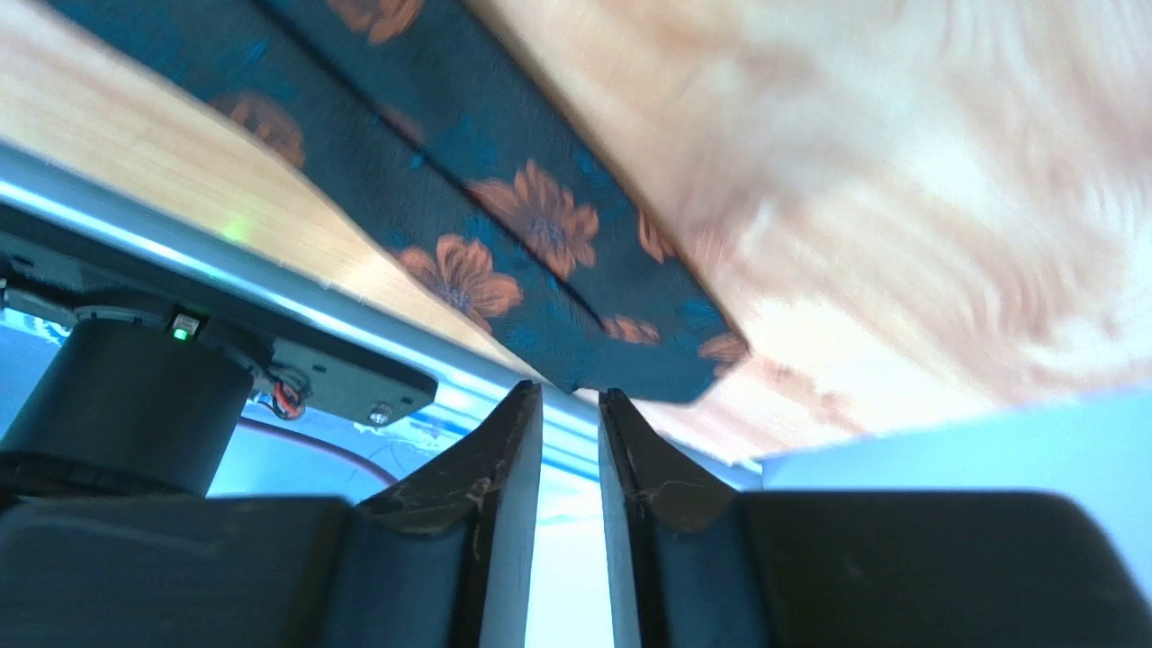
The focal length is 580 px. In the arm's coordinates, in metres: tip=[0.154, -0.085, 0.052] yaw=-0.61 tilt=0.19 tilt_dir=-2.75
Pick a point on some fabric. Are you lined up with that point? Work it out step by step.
Fabric: at (378, 88)
Going straight down, the gripper lands at: (582, 251)
Error right in the picture ~ -0.046 m
Error up in the picture ~ 0.053 m
Picture right, in the arm's axes = (cos(yaw), sin(yaw)) = (cos(-0.61), sin(-0.61)) = (0.820, -0.573)
Picture up, in the arm's axes = (-sin(yaw), cos(yaw)) = (0.573, 0.820)
Move = error right * picture right + error up * picture up = -0.046 * (0.820, -0.573) + 0.053 * (0.573, 0.820) = (-0.007, 0.070) m
Goal = tip + move = (0.154, -0.085) + (-0.007, 0.070) = (0.147, -0.015) m
Length of the move = sqrt((-0.007)**2 + 0.070**2) = 0.070 m
Lined up (within 0.02 m)? 0.070 >= 0.02, so no
